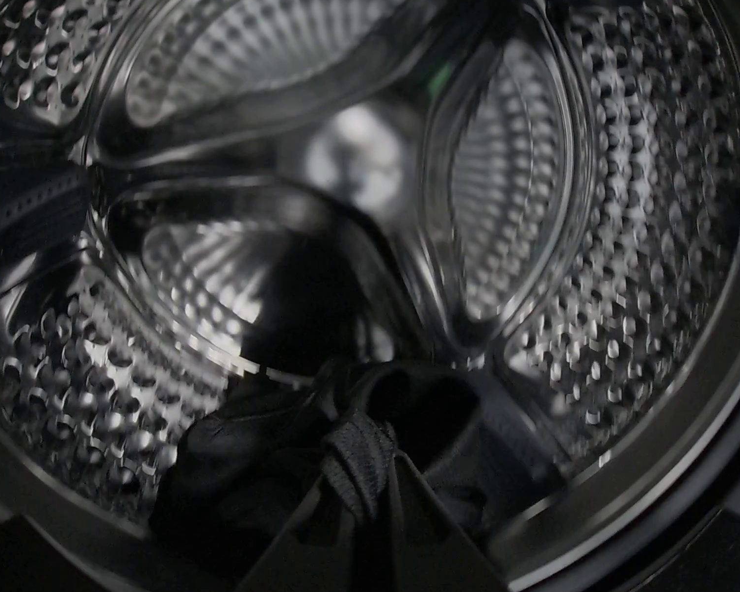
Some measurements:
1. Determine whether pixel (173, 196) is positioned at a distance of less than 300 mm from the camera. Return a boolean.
true
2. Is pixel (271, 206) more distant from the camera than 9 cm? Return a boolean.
true
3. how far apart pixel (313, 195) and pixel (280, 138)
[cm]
Around 5.5 cm.
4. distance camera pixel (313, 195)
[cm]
Roughly 20.8 cm.
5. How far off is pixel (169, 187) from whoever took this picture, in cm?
I'd say 18.8 cm.
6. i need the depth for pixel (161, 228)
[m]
I'd estimate 0.203 m.
